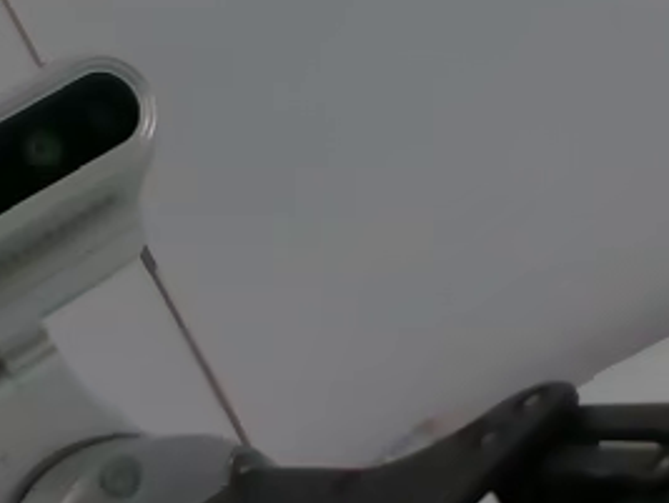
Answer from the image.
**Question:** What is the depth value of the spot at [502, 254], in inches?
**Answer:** 32.8 in

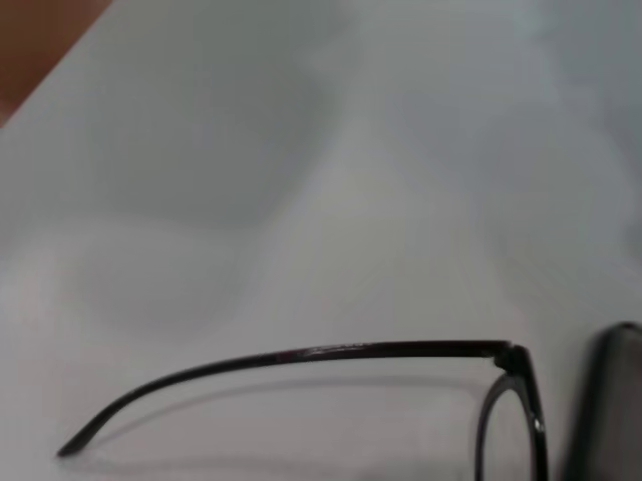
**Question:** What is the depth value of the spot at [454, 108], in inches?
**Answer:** 11.8 in

